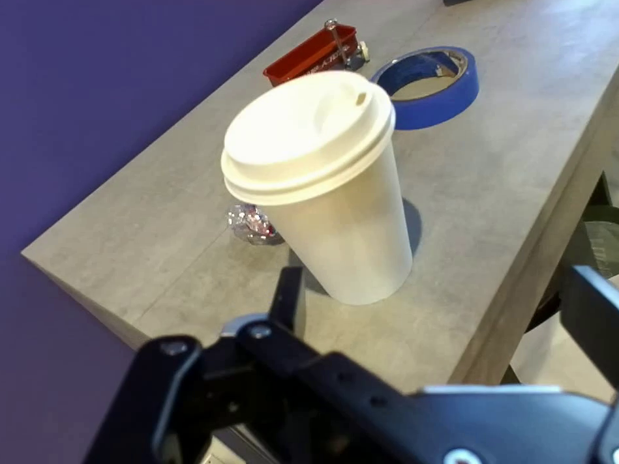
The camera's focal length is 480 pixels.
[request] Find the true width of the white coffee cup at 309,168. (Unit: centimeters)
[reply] Maybe 7.8 cm.
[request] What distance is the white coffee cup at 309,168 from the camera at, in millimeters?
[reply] Looks like 205 mm.
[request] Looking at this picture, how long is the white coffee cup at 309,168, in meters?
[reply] Around 0.121 m long.
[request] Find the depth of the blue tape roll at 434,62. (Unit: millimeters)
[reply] Looks like 442 mm.
